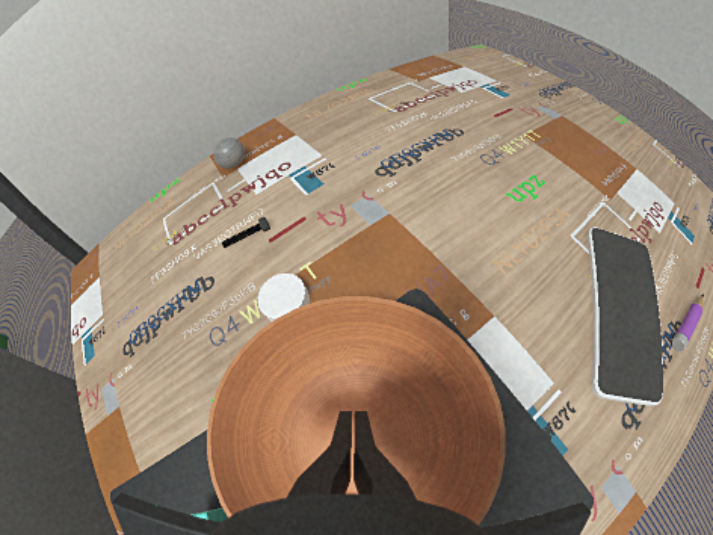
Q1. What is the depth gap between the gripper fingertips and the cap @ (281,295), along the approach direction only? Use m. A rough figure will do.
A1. 0.11

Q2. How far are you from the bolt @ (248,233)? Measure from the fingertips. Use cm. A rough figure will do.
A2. 22

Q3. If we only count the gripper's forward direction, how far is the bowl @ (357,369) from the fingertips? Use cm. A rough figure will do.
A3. 8

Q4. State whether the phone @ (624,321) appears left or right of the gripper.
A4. right

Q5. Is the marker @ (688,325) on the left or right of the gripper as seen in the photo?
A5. right

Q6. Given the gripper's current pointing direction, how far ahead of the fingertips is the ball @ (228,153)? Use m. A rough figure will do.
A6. 0.21

